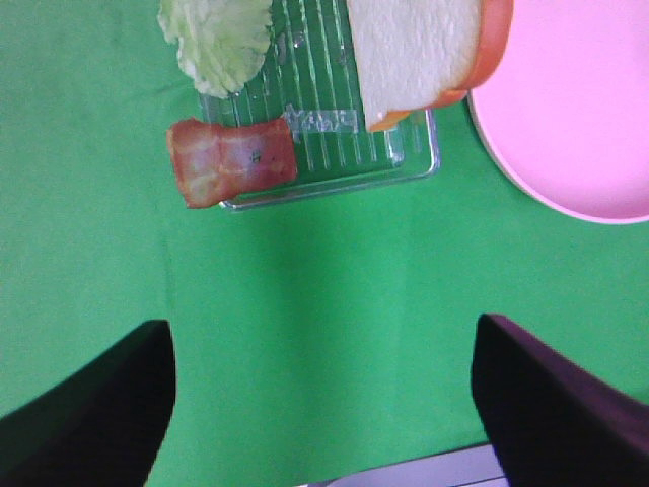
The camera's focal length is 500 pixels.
Does the plate at column 560, row 114 lie left or right of the jaws? Format: JSON
Answer:
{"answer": "right"}
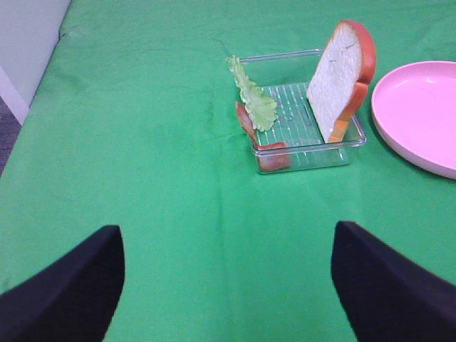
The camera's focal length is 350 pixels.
Does the bread at column 340, row 80 lie left or right of the jaws? Format: JSON
Answer:
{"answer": "right"}
